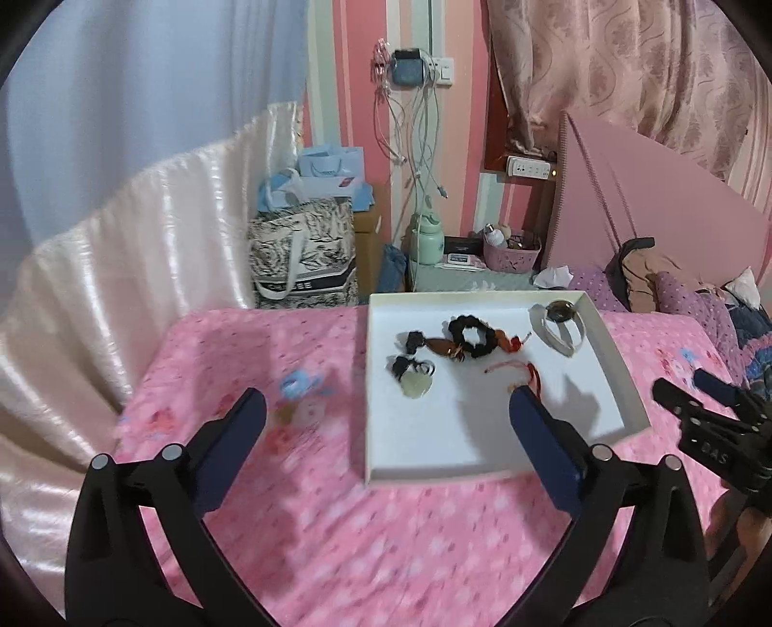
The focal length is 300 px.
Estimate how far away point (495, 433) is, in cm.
28.0
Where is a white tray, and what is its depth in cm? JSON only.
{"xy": [457, 432], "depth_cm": 28.4}
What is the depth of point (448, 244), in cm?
100.7
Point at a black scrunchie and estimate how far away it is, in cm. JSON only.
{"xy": [462, 323], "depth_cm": 37.2}
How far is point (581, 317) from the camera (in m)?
0.383
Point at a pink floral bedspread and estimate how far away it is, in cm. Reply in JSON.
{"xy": [325, 549], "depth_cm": 19.7}
